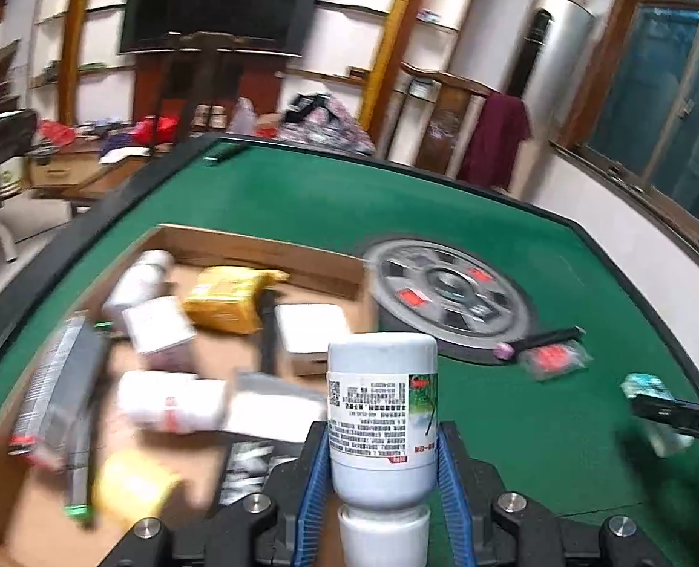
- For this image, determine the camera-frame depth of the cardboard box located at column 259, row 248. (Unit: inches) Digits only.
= 12.8
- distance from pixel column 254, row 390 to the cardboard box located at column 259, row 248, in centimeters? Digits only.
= 16.8
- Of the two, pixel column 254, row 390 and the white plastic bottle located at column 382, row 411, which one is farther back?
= pixel column 254, row 390
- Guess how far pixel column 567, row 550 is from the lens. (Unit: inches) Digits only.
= 2.1
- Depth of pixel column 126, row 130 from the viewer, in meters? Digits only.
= 2.047
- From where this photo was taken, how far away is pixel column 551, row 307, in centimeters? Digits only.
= 42.4
